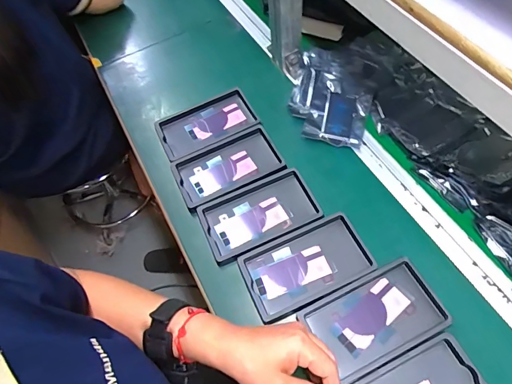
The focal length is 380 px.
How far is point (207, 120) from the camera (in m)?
0.628
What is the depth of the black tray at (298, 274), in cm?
49.8
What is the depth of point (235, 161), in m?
0.581
